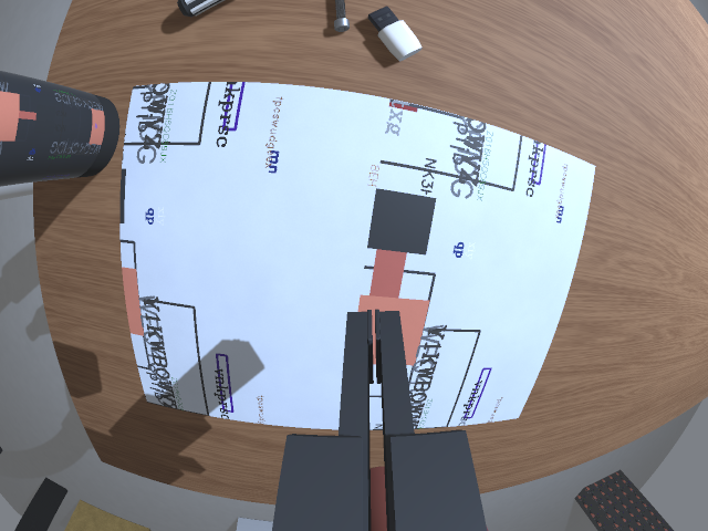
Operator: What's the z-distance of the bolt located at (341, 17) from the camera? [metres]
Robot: 0.121m.
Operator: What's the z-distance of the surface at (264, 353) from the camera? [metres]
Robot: 0.175m.
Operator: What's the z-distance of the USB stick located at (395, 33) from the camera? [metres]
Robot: 0.123m.
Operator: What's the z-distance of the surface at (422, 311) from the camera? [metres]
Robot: 0.176m.
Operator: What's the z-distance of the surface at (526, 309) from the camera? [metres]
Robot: 0.184m.
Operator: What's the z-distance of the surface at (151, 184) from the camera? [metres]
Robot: 0.141m.
